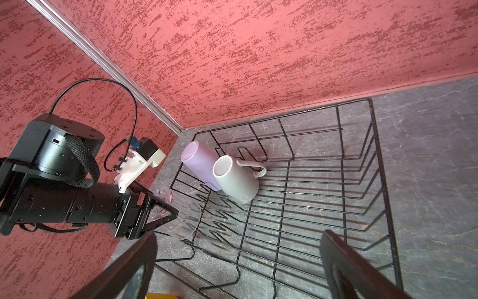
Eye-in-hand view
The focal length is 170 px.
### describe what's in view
A black wire rack holding a lilac cup and a white mug sits on a grey surface by a reddish textured wall, with a black robot arm and a white gripper-like part at the left and dark fingertips at the bottom edge.

### I want to know how far the lilac tumbler located at (198, 165) is from the camera. A rough figure will do. Don't use digits.
forty-two centimetres

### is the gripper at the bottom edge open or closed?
It's open, with a wide gap between the two fingers.

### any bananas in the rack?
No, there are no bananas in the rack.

### Quick one: is the lilac tumbler located at (198, 165) leftward of the tool tip?
yep

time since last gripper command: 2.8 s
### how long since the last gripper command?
2.8 s

